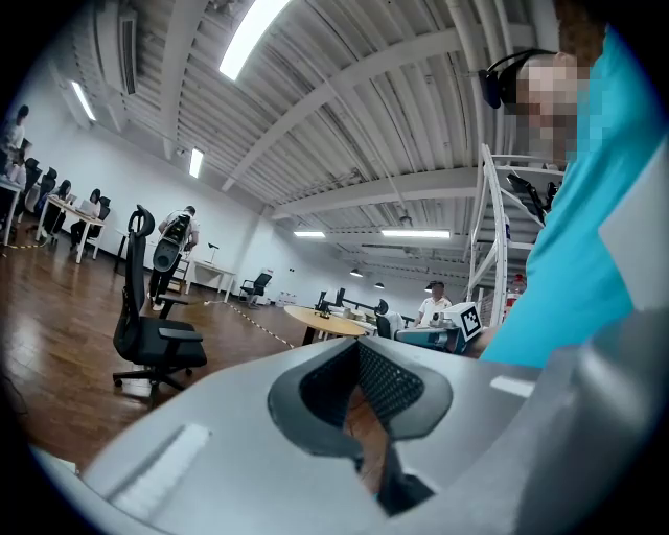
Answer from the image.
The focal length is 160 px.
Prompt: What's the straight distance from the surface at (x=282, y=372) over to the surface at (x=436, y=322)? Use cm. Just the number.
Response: 37

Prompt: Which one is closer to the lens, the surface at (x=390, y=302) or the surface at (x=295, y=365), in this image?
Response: surface at (x=295, y=365)

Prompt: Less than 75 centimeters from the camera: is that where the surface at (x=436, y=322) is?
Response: yes

